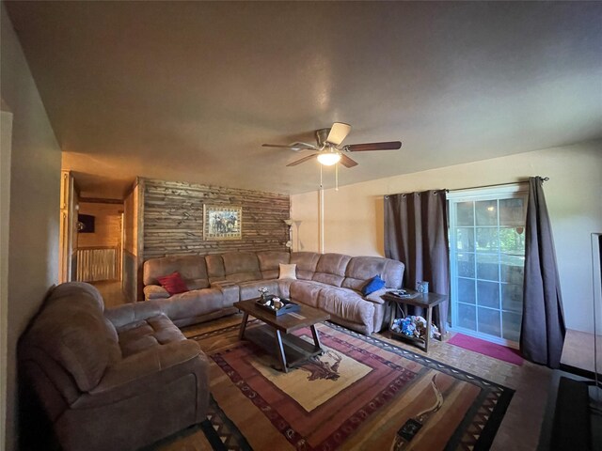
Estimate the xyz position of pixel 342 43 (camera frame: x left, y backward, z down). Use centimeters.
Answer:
(-21, -122, -91)

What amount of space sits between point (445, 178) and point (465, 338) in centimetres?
222

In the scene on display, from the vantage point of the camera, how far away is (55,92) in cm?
166

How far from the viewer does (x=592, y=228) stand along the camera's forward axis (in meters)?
2.52

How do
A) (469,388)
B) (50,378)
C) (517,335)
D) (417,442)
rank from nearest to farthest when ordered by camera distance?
(50,378) → (417,442) → (469,388) → (517,335)

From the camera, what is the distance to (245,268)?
503cm

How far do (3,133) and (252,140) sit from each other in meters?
1.73

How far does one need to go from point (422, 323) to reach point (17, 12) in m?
4.15

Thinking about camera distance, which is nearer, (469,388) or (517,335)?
(469,388)

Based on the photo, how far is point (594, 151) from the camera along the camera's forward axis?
2.49 metres

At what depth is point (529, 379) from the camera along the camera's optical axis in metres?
2.38

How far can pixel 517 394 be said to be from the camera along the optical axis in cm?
216

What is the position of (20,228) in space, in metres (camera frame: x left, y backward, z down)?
(1.48, -1.28, 0.02)

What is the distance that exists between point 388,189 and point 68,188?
203 inches

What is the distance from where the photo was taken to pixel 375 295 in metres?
3.47

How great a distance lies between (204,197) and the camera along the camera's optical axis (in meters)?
4.98

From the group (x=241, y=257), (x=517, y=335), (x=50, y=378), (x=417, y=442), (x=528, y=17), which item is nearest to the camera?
(x=528, y=17)

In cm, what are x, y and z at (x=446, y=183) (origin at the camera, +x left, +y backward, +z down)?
(-211, -352, -61)

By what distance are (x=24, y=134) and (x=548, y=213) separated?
15.0 feet

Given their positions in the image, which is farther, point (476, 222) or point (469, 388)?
point (476, 222)

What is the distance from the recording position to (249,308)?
309 cm

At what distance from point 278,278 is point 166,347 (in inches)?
130

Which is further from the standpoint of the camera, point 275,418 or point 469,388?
point 469,388
